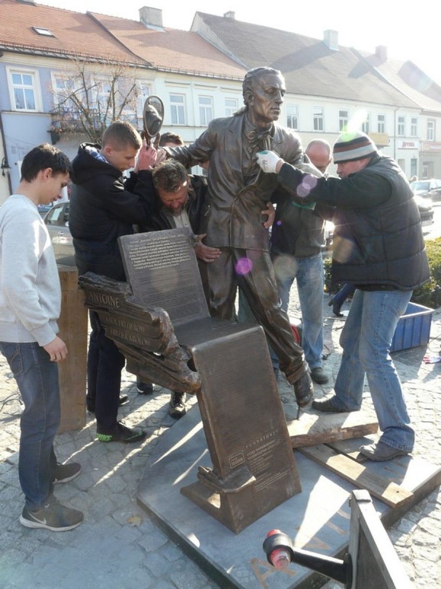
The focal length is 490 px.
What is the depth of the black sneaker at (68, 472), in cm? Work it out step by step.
Opposite edges: (53, 472), (80, 472)
Actual span across the line of sight ≈ 16.5 cm
Apparent span = 80 - 53 = 27 px
Distance = focal length × actual span / apparent span = 490 × 16.5 / 27 = 299.4 cm
